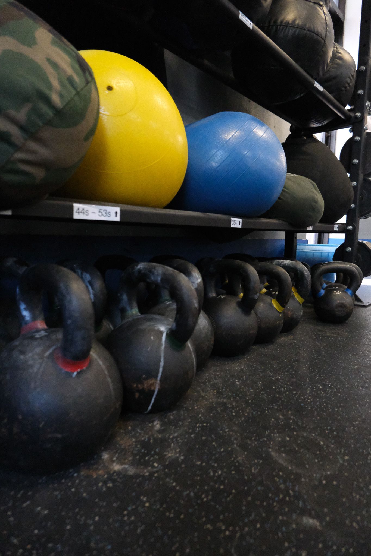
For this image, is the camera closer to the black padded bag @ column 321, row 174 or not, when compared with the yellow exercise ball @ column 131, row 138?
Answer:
No.
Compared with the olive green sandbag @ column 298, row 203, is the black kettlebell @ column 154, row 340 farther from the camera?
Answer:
No.
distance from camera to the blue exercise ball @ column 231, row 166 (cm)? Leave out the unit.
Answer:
105.5
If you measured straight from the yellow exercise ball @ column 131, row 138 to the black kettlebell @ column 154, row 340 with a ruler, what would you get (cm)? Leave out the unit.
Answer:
43.6
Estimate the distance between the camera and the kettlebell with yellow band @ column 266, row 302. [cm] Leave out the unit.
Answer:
120.1
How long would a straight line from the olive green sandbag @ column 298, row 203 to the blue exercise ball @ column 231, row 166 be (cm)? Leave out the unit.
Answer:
38.5
